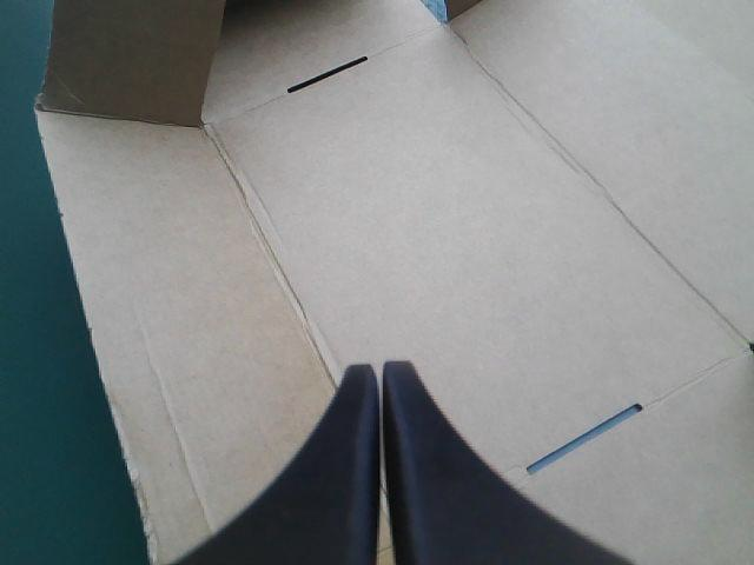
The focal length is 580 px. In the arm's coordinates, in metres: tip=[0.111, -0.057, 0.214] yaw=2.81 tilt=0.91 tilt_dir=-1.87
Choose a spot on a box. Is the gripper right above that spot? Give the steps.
Box: pixel (471, 236)
Going straight down, the gripper lands at: (395, 516)
Gap right in the picture ~ 0.049 m
Gap up in the picture ~ 0.142 m
Picture right, in the arm's axes = (cos(yaw), sin(yaw)) = (cos(2.81), sin(2.81)) = (-0.946, 0.326)
Picture up, in the arm's axes = (-sin(yaw), cos(yaw)) = (-0.326, -0.946)
Move = gap right * picture right + gap up * picture up = 0.049 * (-0.946, 0.326) + 0.142 * (-0.326, -0.946) = (-0.093, -0.118) m
New position = tip + move = (0.111, -0.057) + (-0.093, -0.118) = (0.018, -0.175) m
Distance to move = sqrt((-0.093)**2 + (-0.118)**2) = 0.150 m
Lined up (within 0.02 m)? 0.150 >= 0.02, so no
